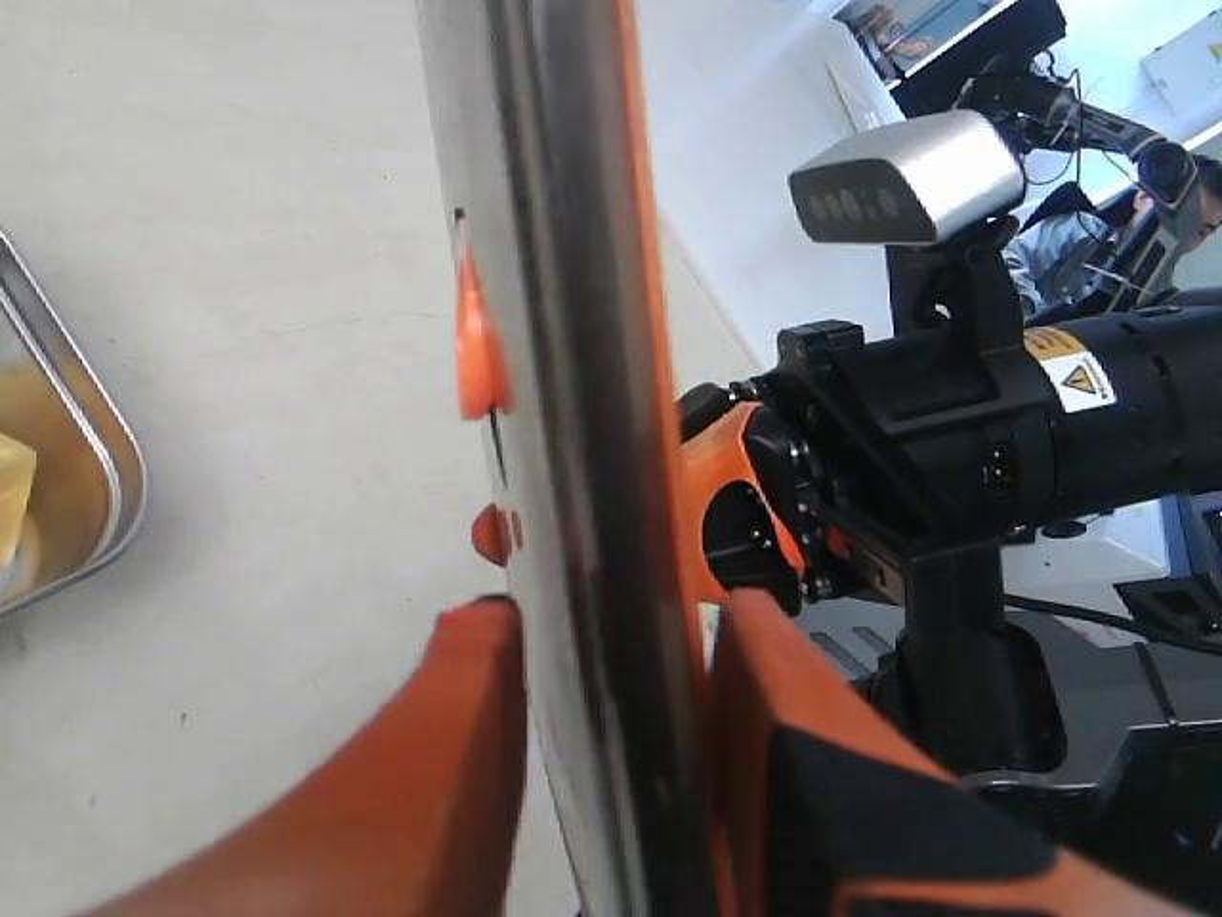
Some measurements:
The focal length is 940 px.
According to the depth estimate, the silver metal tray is 309mm from the camera.
